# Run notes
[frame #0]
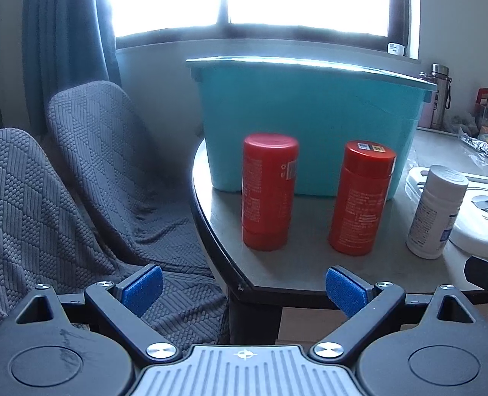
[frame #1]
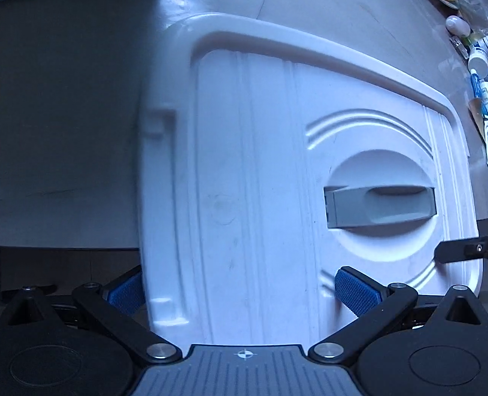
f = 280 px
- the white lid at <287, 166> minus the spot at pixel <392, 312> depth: 3 inches
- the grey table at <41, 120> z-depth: 4 inches
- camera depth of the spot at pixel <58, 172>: 4 inches
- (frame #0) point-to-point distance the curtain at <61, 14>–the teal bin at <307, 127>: 40 inches
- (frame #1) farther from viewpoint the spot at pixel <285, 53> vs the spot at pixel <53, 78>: the spot at pixel <285, 53>
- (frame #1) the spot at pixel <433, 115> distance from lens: 8 inches
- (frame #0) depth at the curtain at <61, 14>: 28 inches
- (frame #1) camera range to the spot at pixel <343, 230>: 6 inches
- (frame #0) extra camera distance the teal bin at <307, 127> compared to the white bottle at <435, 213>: 3 inches
